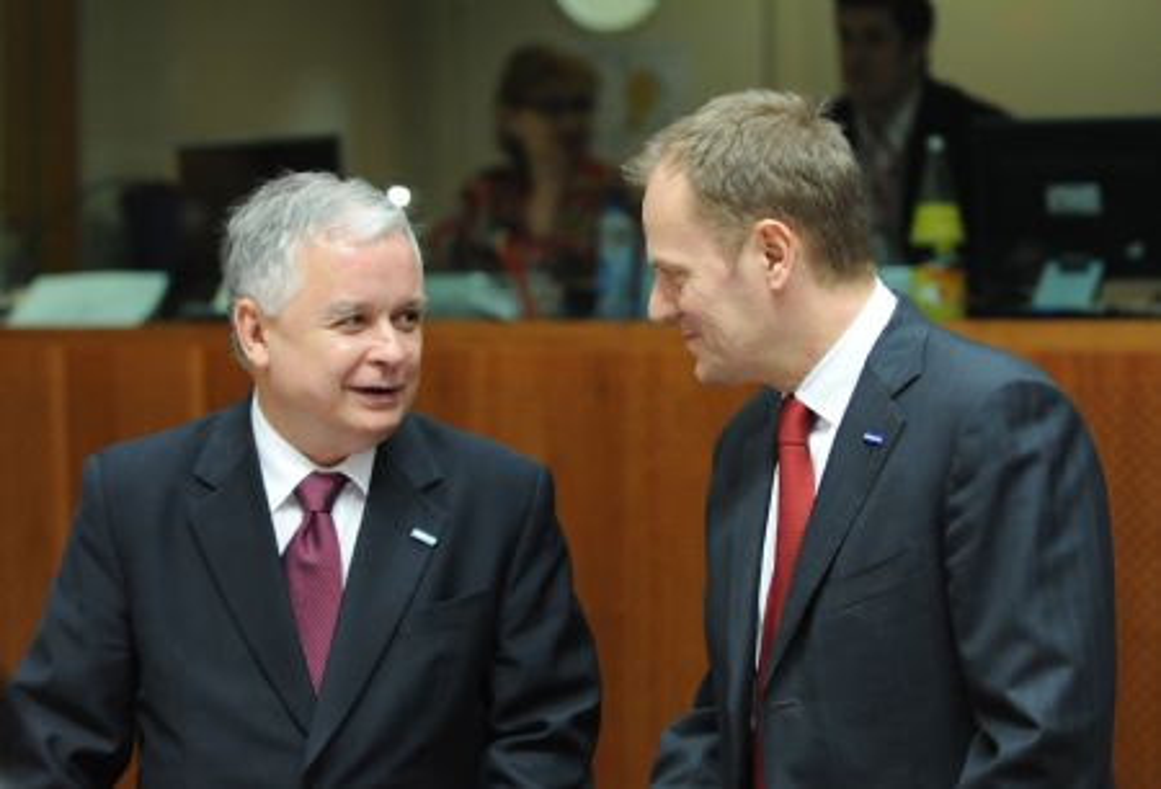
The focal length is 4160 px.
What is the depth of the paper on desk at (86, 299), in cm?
868.7
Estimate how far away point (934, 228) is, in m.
7.367
